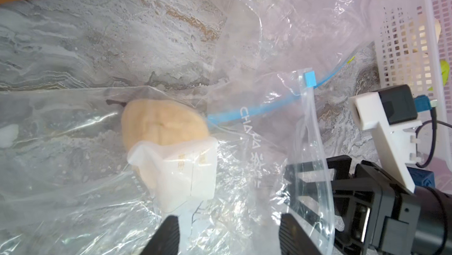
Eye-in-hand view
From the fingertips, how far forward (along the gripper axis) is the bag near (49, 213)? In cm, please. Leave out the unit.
6.4

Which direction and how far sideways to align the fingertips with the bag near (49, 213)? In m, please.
left 0.162

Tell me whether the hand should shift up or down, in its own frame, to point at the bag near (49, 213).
down

